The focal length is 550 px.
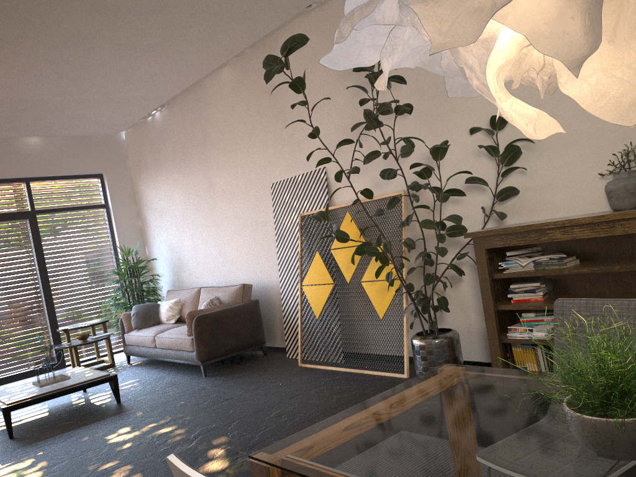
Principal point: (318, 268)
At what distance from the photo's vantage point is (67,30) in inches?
185

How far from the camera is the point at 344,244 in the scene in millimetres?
5414

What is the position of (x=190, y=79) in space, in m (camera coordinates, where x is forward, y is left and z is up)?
(6.57, 1.52, 2.26)

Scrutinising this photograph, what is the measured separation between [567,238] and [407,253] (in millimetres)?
1720

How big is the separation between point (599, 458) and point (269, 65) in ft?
12.9

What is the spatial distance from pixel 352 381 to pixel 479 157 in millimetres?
2195

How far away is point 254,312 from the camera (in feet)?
21.4

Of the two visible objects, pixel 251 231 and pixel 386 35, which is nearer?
pixel 386 35

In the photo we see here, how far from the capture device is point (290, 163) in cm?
606

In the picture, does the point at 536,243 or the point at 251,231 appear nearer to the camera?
the point at 536,243

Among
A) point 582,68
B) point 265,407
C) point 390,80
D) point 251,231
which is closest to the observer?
point 582,68

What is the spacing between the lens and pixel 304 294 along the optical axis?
5.87 metres

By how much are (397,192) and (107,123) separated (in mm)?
4963

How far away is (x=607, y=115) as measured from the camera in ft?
3.74

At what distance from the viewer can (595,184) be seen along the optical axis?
372cm

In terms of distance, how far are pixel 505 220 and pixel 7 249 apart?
23.3 feet

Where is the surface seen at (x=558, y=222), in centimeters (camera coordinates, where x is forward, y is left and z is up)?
(348, -152, 29)

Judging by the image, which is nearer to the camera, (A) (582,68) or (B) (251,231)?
(A) (582,68)

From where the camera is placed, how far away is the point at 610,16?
102 centimetres

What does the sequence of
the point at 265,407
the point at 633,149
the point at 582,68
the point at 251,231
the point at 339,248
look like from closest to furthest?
1. the point at 582,68
2. the point at 633,149
3. the point at 265,407
4. the point at 339,248
5. the point at 251,231

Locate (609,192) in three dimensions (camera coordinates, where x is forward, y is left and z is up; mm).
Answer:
(3404, -1805, 470)

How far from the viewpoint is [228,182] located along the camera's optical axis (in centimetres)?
705

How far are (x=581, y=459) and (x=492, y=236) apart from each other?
2771 millimetres
